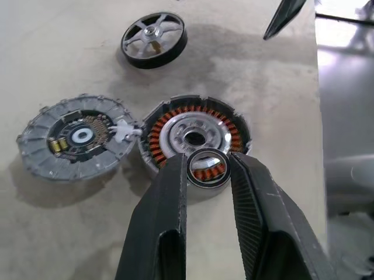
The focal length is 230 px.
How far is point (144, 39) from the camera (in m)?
0.28
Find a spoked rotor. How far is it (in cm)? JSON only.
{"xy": [153, 39], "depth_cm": 27.7}
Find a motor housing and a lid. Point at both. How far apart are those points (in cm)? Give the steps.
Motor housing: at (195, 137), depth ≈ 19.9 cm
Lid: at (75, 137), depth ≈ 19.1 cm
Difference across the image ≈ 10.0 cm
Depth difference = 19.9 - 19.1 = 0.8 cm
Total distance = sqrt(difference across the image^2 + depth difference^2) = sqrt(10.0^2 + 0.8^2) = 10.0 cm
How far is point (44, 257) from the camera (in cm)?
16.2
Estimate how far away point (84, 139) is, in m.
0.19
